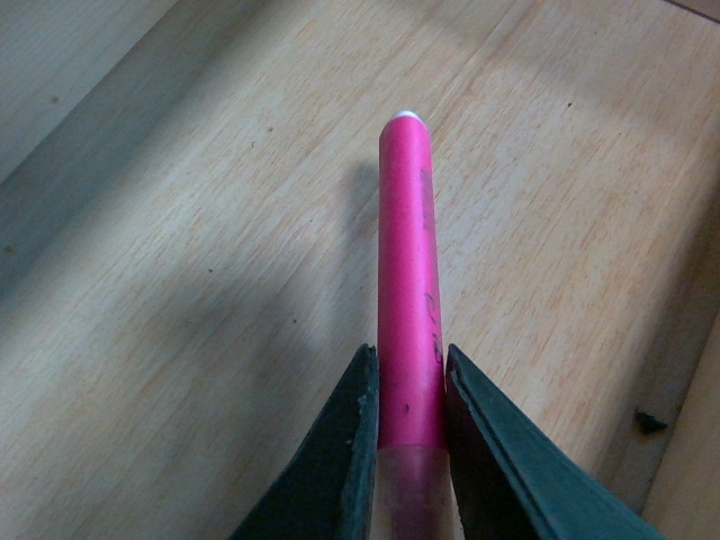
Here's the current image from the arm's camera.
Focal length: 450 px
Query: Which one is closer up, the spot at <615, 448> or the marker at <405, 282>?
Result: marker at <405, 282>
